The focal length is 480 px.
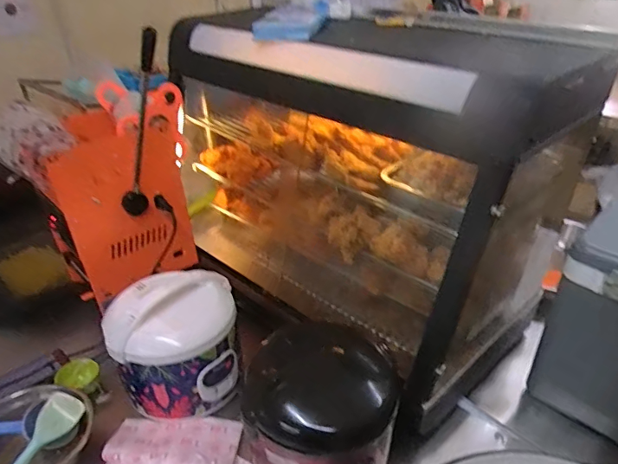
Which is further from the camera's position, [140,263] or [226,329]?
[140,263]

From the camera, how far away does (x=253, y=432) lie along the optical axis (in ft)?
2.416

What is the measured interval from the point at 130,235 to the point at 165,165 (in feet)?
0.601

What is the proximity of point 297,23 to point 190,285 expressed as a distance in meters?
0.609

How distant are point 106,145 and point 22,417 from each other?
0.595 m

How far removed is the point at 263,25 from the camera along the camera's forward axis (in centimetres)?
106.7

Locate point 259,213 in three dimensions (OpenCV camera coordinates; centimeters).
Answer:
(-14.1, -4.7, 135.5)

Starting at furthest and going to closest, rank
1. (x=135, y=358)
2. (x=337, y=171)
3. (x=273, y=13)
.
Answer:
(x=273, y=13) > (x=337, y=171) > (x=135, y=358)

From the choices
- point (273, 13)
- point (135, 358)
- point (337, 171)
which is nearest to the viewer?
point (135, 358)

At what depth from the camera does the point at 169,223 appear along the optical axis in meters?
1.164

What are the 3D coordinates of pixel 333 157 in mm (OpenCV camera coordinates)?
(47, -139, 960)

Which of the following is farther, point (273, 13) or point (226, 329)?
point (273, 13)

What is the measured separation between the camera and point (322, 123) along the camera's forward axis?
1113 mm

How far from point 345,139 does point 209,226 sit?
0.540m

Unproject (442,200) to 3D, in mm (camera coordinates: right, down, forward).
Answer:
(234, -52, 861)

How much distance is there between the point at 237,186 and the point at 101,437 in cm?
70.9

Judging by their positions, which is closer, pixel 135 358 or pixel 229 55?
pixel 135 358

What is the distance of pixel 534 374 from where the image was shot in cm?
103.2

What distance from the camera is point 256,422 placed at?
0.730m

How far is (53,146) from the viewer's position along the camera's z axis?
3.181ft

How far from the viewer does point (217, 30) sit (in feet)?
3.738

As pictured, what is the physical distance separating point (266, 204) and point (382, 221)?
46.7cm

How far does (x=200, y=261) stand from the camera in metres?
1.283
